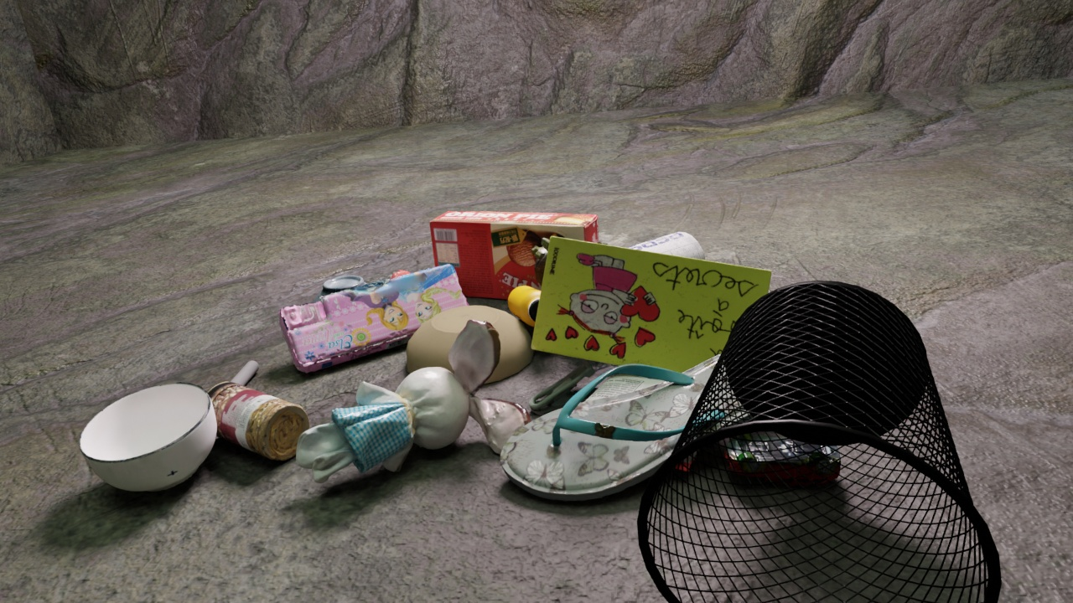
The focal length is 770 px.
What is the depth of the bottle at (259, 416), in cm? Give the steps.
Edge pixels: (208, 392), (309, 427)
Real size ≈ 10.5 cm
Size in the image = √((309 − 208)² + (427 − 392)²) = 107 px
Depth = focal length × real size ÷ size in the image = 770 × 10.5 ÷ 107 = 75.6 cm
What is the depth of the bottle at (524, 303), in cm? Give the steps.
Edge pixels: (530, 286), (530, 327)
Real size ≈ 5.0 cm
Size in the image = 327 − 286 = 41 px
Depth = focal length × real size ÷ size in the image = 770 × 5.0 ÷ 41 = 93.9 cm
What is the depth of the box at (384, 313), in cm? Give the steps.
Edge pixels: (286, 343), (463, 293)
Real size ≈ 22.8 cm
Size in the image = √((463 − 286)² + (343 − 293)²) = 184 px
Depth = focal length × real size ÷ size in the image = 770 × 22.8 ÷ 184 = 95.4 cm
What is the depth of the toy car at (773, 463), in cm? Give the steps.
Edge pixels: (724, 453), (840, 465)
Real size ≈ 9.7 cm
Size in the image = √((840 − 724)² + (465 − 453)²) = 117 px
Depth = focal length × real size ÷ size in the image = 770 × 9.7 ÷ 117 = 63.8 cm
